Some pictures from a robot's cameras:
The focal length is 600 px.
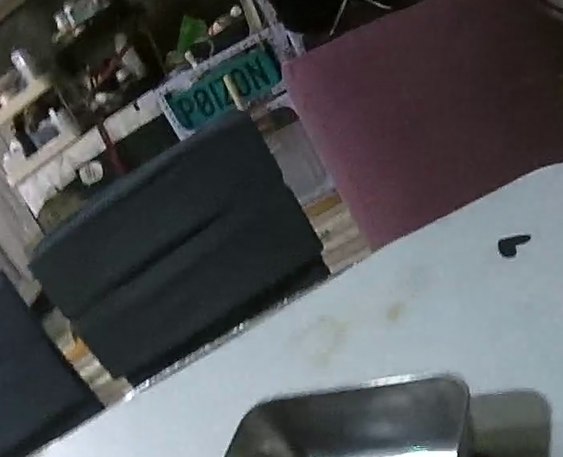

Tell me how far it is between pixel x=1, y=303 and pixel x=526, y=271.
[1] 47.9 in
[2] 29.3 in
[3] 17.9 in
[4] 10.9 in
[2]

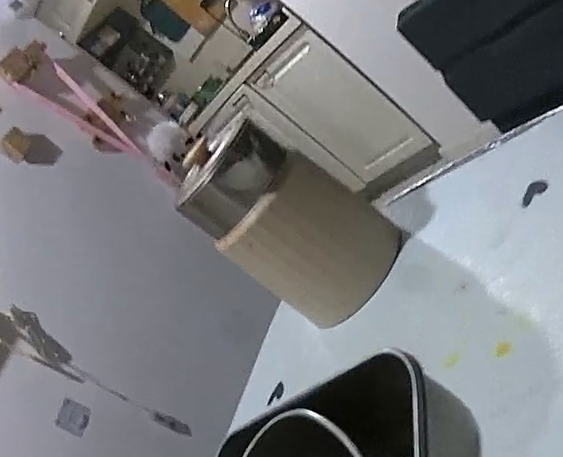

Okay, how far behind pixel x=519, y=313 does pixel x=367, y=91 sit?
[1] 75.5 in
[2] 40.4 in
[1]

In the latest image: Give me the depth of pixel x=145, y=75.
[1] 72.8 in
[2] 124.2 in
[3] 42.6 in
[2]

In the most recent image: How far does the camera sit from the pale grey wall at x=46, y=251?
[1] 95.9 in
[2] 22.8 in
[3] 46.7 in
[3]

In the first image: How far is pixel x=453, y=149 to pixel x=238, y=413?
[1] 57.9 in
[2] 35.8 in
[1]

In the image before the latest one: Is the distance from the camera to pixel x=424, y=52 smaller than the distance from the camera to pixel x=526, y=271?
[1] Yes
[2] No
[2]

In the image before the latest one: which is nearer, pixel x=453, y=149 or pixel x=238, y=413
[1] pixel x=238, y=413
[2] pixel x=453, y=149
[1]

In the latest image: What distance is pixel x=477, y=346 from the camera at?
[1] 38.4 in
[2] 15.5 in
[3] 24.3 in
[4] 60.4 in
[2]

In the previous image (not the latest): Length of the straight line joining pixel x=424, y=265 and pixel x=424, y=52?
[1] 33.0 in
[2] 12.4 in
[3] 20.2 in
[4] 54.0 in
[4]

